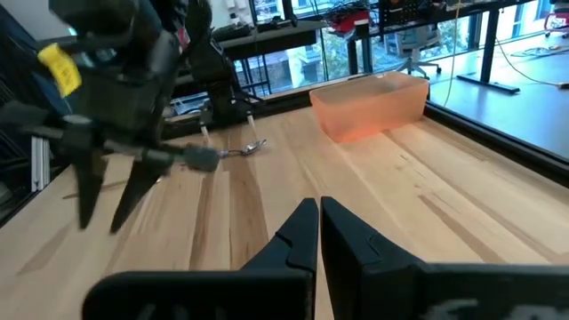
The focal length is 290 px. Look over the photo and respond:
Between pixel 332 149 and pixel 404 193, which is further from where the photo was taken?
pixel 332 149

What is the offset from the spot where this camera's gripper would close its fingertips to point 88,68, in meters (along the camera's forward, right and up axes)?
(0.106, -0.162, 0.088)

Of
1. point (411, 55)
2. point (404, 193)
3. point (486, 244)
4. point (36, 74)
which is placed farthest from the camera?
point (411, 55)

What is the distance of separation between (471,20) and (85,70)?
4.226 metres

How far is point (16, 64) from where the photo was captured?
537 mm

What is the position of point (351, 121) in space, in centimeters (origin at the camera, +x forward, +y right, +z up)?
(47.8, 10.2, 6.5)

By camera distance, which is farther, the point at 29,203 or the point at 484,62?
the point at 484,62

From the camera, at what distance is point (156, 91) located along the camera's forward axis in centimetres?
24.2

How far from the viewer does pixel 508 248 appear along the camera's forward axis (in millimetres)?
255

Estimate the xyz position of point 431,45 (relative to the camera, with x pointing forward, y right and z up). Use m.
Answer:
(3.409, 1.683, 1.368)

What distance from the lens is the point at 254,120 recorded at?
0.677 meters

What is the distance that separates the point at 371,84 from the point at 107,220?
515mm

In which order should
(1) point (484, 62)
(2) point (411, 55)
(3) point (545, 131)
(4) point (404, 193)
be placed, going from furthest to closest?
1. (2) point (411, 55)
2. (1) point (484, 62)
3. (3) point (545, 131)
4. (4) point (404, 193)

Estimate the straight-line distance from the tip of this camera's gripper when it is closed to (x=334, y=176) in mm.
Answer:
302

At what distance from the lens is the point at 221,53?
1.964 feet

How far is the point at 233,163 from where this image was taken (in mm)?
499

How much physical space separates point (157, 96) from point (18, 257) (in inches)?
12.86

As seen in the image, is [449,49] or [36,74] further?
[449,49]

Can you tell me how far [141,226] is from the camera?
0.385 metres

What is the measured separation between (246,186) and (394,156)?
0.221 metres

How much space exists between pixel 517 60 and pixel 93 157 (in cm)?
438.0

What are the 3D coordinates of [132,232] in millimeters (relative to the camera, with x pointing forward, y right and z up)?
(375, -206, -93)

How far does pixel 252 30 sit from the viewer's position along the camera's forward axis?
1.040 meters

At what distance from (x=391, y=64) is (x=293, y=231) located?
12.336ft

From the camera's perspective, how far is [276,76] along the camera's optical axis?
345.9 cm

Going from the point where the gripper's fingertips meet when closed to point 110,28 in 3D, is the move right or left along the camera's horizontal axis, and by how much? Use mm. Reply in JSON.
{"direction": "left", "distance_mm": 154}

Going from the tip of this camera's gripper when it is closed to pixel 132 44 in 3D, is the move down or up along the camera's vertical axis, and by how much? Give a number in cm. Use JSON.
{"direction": "up", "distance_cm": 12.0}
